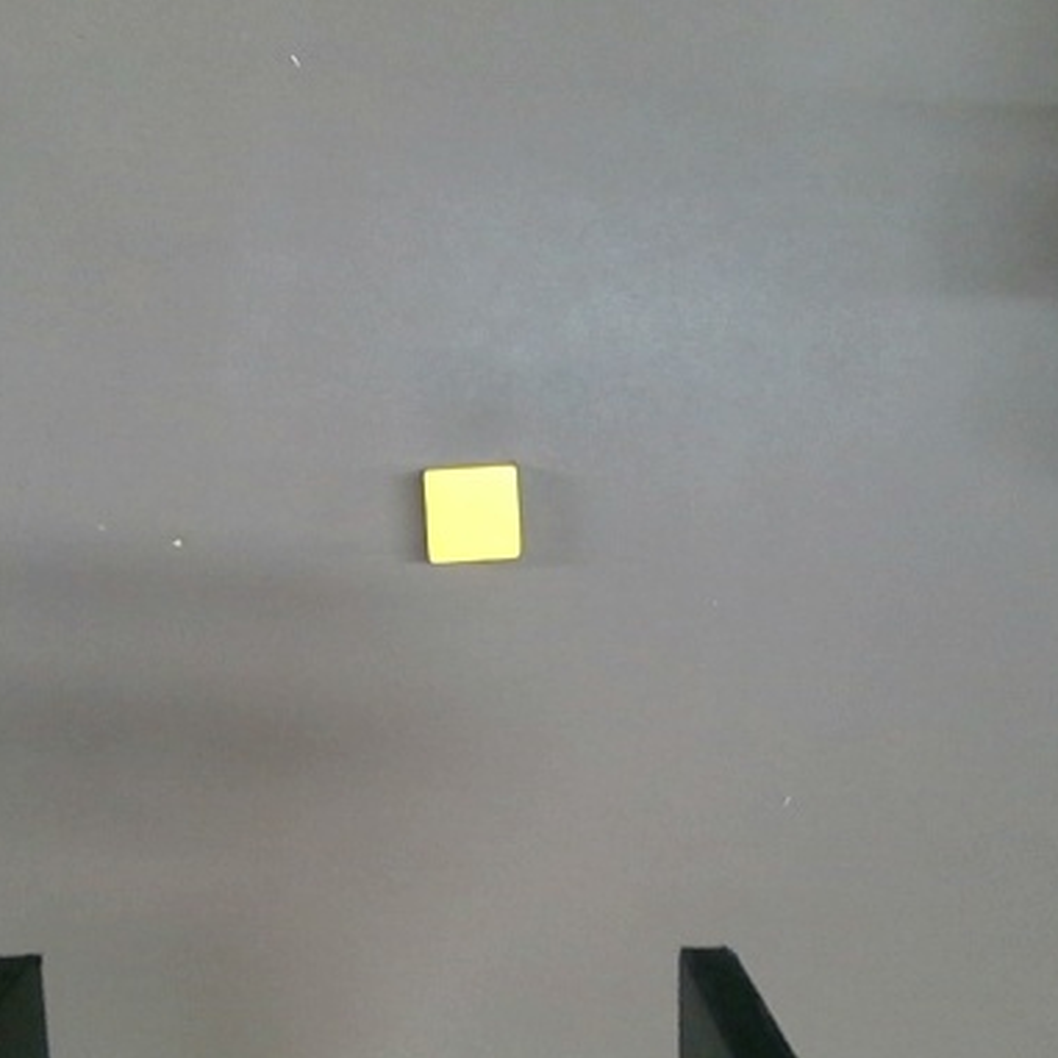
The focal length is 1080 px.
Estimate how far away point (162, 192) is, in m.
0.592
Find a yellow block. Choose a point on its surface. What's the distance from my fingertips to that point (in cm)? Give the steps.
Where the fingertips would meet: at (363, 970), depth ≈ 16.4 cm
Yellow block: at (473, 498), depth ≈ 57.3 cm
Forward = object depth - fingertip depth = 57.3 - 16.4 = 40.9 cm
Right of the fingertips ≈ 3.1 cm
Down from the fingertips ≈ -10.3 cm
Total distance = √(forward² + right² + down²) = √(40.9² + 3.1² + (-10.3)²) = 42.3 cm
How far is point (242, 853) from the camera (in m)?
0.651
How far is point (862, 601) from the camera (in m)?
0.622
